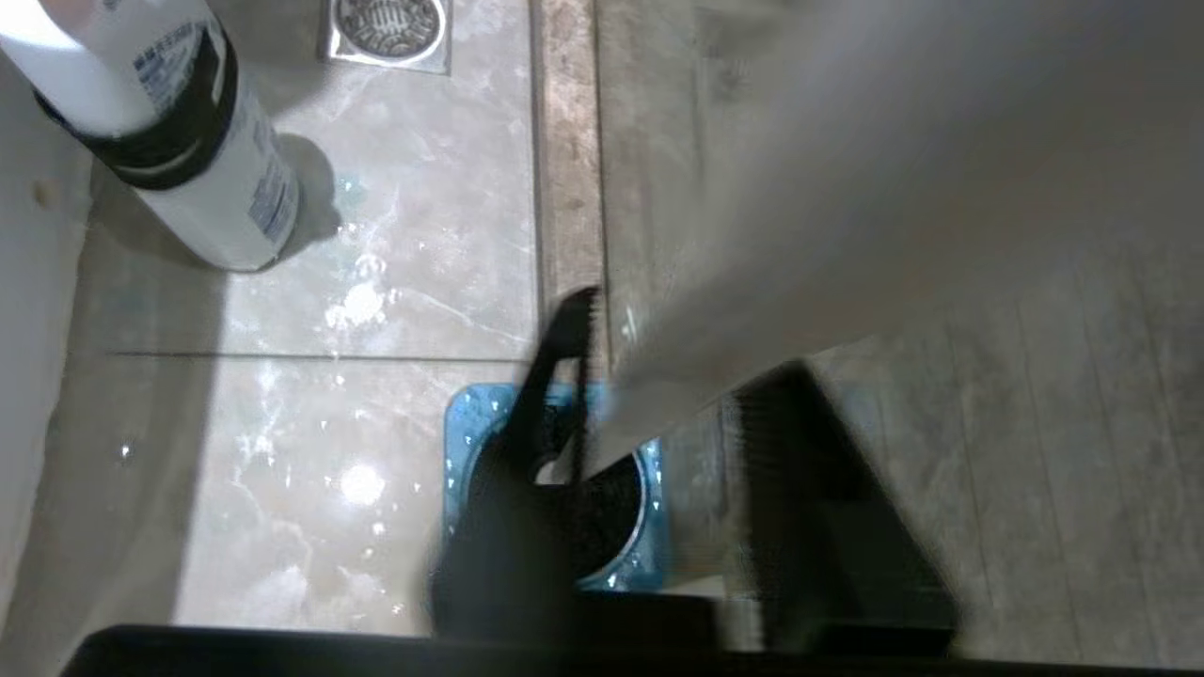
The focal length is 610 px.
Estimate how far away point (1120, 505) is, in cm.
55.1
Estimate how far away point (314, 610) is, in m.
0.388
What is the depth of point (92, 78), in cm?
22.8
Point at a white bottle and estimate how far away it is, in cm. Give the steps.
Position in the image: (179, 140)
Opposite edges: (106, 165), (227, 34)
Apparent span = sqrt((227 - 106)^2 + (165 - 34)^2) = 178 px
True span ≈ 8.3 cm
Depth = focal length * true span / apparent span = 610 * 8.3 / 178 = 28.4 cm
